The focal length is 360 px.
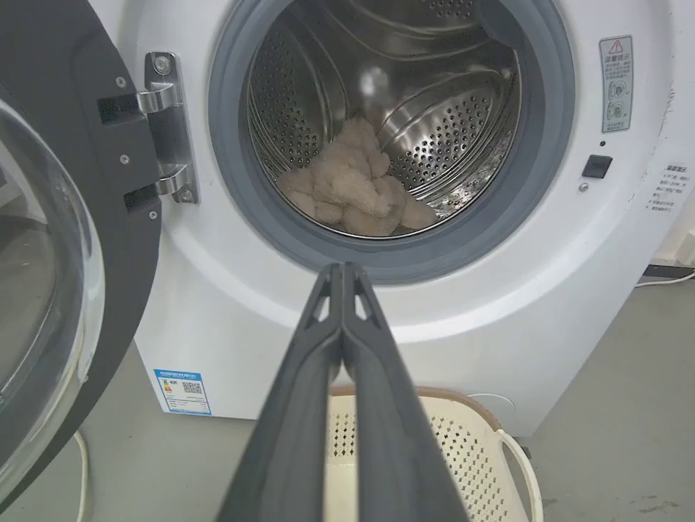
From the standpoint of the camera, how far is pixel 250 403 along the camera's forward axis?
0.549 m

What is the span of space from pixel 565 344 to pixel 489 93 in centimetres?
47.9

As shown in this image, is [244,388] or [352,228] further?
[352,228]

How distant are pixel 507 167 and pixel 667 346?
0.781 metres

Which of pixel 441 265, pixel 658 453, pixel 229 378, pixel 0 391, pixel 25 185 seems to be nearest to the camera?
pixel 25 185

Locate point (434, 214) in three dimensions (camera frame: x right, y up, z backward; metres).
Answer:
(0.166, 0.088, -0.677)

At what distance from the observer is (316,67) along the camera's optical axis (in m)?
0.624

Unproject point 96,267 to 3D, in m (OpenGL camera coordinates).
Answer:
(-0.170, -0.005, -0.237)

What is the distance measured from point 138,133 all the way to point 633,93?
16.74 inches

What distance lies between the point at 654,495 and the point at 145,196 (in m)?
0.833

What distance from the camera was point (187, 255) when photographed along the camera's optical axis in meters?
0.396

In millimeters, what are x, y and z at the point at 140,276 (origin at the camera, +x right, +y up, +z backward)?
(-194, -15, -330)

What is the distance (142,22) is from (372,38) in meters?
0.431

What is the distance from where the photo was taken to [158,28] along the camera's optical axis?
11.29 inches

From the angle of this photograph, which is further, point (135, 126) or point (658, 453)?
point (658, 453)

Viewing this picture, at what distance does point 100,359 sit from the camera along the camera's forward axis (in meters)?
0.312

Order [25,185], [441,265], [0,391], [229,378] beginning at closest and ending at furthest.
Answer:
[25,185] < [0,391] < [441,265] < [229,378]

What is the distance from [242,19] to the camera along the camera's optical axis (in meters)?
0.280

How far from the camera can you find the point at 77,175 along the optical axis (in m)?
0.249

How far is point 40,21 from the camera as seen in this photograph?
200 mm

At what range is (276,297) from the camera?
1.465 ft

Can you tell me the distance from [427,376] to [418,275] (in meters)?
0.162

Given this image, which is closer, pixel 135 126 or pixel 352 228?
pixel 135 126
